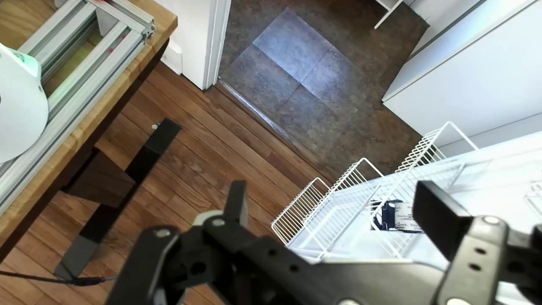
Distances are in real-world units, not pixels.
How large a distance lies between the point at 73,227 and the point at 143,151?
14.35 inches

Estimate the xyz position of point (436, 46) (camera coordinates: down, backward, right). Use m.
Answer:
(-0.457, -1.315, 0.691)

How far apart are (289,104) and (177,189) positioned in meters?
0.64

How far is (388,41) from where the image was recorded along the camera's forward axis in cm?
169.4

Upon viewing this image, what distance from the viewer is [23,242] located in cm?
108.0

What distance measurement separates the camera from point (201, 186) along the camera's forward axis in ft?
4.21

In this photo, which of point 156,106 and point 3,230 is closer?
point 3,230

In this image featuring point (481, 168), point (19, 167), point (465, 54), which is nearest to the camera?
point (19, 167)

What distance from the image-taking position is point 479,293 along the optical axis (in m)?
0.07

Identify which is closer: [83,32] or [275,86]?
[83,32]

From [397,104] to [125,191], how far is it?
123.9 centimetres

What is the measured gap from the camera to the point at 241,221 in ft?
0.43

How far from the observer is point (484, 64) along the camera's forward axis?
1.05m

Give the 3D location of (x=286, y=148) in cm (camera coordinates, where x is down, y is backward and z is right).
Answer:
(-3.1, -143.1, 5.8)

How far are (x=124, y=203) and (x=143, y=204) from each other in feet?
0.31

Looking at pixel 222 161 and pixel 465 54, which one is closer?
pixel 465 54

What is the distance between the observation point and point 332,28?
1.62 m

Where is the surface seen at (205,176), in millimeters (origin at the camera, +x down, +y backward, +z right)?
(88, -1296, -283)

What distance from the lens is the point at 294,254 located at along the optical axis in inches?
3.59

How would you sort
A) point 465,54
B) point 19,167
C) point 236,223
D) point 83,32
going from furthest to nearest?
point 465,54 → point 83,32 → point 19,167 → point 236,223

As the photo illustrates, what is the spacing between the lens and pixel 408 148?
159.7 centimetres

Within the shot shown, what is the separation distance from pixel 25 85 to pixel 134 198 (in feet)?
2.92

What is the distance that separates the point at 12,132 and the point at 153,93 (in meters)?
0.97
